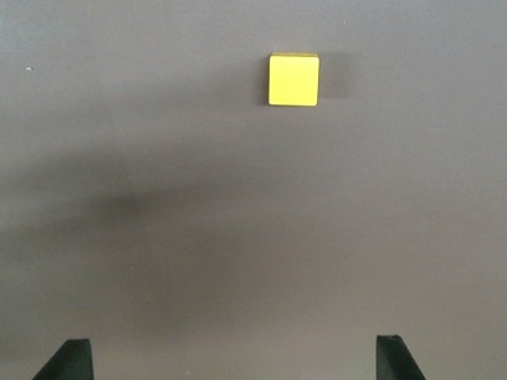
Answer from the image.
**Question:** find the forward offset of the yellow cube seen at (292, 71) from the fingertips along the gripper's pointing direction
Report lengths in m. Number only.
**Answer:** 0.337

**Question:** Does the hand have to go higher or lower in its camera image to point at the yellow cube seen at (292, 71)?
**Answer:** up

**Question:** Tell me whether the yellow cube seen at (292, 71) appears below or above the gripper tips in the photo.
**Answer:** above

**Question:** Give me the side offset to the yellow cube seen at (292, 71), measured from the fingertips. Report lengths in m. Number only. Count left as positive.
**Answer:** -0.040

